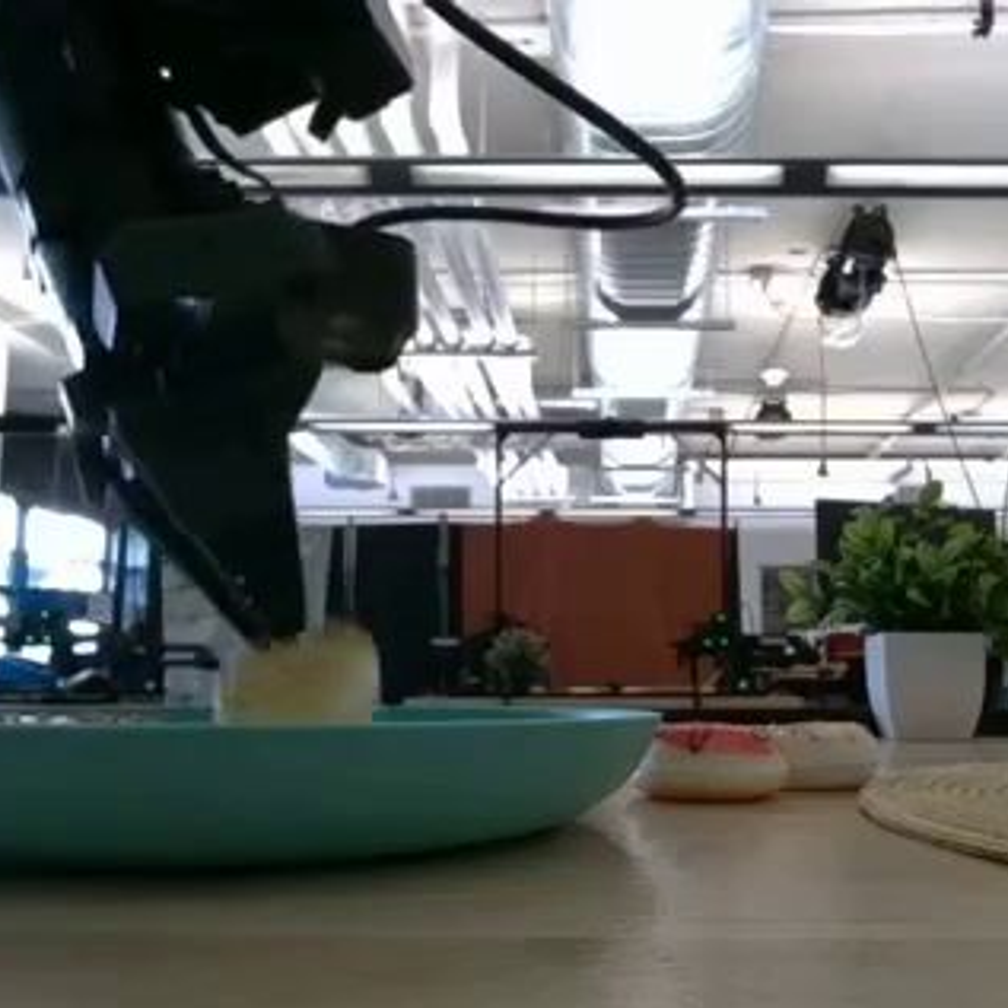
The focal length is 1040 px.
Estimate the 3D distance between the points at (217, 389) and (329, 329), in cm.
7.6
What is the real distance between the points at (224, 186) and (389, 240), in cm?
9.7
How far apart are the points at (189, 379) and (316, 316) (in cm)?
7.6
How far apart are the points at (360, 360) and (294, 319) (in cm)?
3.5
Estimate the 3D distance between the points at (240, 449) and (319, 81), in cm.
12.3
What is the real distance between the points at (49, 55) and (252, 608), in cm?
17.6
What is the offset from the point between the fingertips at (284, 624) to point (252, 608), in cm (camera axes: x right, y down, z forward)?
-1.3, -0.5, 0.9
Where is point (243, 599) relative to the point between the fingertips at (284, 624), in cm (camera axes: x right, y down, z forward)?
-1.6, -0.8, 0.8
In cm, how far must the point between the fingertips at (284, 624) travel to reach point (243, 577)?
2.7
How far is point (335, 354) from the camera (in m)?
0.377
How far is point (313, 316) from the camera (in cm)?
34.9
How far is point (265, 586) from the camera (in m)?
0.307
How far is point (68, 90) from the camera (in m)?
0.310
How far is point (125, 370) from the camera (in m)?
0.336
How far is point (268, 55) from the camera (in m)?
0.314
